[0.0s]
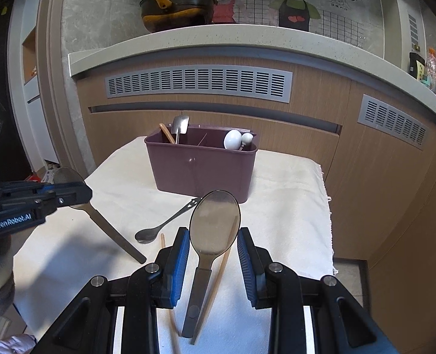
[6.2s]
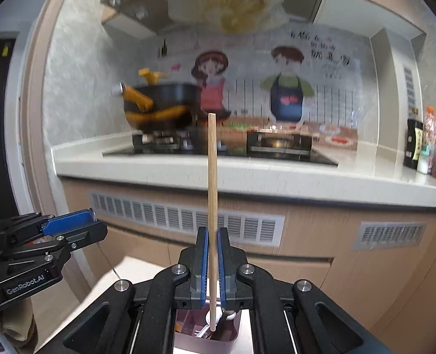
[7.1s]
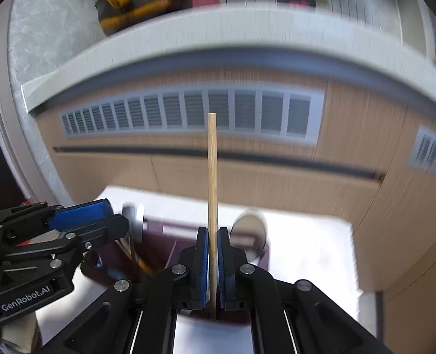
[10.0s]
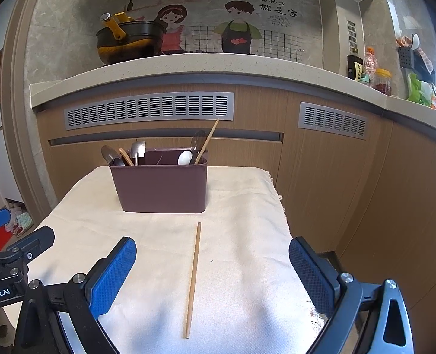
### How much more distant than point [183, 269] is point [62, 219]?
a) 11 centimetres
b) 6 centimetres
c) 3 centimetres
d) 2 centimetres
b)

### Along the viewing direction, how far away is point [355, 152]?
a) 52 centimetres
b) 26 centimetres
a)

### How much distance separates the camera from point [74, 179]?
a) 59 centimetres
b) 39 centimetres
a)

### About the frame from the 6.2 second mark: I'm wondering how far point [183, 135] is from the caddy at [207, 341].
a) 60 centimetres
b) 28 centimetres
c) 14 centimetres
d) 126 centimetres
a)

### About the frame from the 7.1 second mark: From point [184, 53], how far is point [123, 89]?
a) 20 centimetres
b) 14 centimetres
b)

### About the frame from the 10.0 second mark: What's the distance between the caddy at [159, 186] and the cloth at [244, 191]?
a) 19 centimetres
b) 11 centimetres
a)

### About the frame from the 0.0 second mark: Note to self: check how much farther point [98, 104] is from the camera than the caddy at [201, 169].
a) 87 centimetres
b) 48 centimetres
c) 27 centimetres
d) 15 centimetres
c)

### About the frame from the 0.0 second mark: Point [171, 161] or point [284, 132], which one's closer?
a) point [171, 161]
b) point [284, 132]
a)

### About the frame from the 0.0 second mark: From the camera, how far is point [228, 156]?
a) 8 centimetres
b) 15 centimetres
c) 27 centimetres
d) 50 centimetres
c)

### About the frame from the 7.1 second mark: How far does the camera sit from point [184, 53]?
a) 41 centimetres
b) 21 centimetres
b)

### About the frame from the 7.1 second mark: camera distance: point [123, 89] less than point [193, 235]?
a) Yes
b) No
b)

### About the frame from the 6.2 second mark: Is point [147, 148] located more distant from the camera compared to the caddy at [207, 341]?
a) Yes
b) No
a)

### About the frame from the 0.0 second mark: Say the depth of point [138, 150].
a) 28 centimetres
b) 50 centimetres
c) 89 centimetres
b)

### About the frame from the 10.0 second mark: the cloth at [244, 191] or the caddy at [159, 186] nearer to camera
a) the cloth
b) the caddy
b)

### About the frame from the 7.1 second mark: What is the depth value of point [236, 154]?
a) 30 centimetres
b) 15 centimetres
a)

